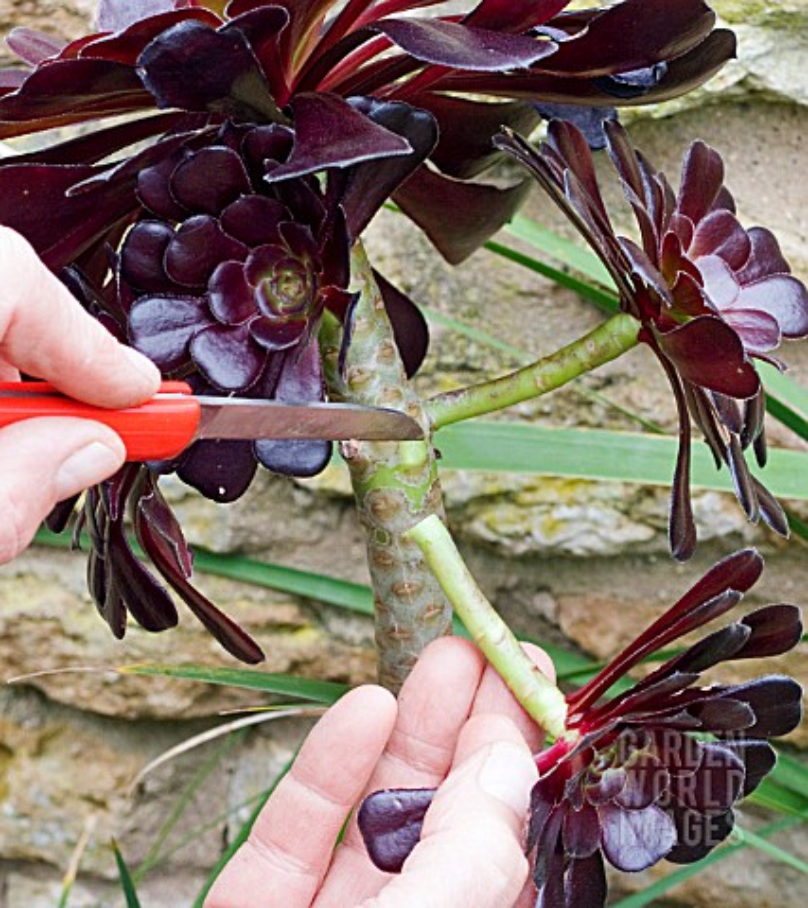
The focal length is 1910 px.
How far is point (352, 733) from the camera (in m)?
0.464
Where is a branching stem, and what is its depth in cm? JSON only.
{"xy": [489, 627], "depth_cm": 43.0}
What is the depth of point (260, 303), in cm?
38.5
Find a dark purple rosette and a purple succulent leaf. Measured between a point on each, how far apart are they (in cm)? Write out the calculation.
Dark purple rosette: at (644, 750), depth ≈ 40.8 cm
Purple succulent leaf: at (593, 89), depth ≈ 41.4 cm
Gap across the image ≈ 14.3 cm
Depth gap = 41.4 - 40.8 = 0.6 cm
Distance = √(gap across the image² + depth gap²) = √(14.3² + 0.6²) = 14.3 cm
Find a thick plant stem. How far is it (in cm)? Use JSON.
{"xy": [388, 483], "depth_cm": 42.9}
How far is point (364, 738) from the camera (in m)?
0.465
